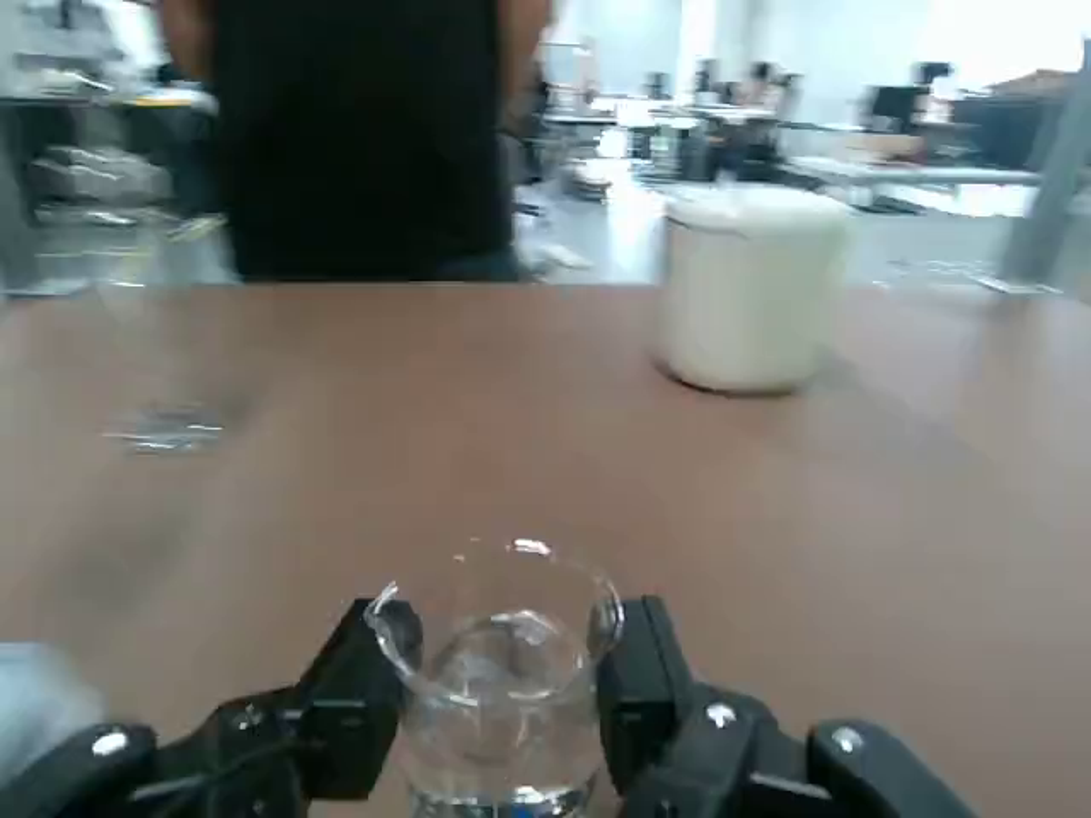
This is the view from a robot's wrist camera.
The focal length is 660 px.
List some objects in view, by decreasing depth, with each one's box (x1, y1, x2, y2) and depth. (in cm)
1. black computer monitor: [646, 72, 670, 101], 547.7 cm
2. white desk: [544, 112, 617, 128], 546.9 cm
3. white desk: [684, 106, 776, 124], 515.6 cm
4. black computer monitor: [864, 85, 927, 135], 227.5 cm
5. white desk: [786, 157, 1040, 187], 222.2 cm
6. white canister: [660, 184, 852, 392], 45.3 cm

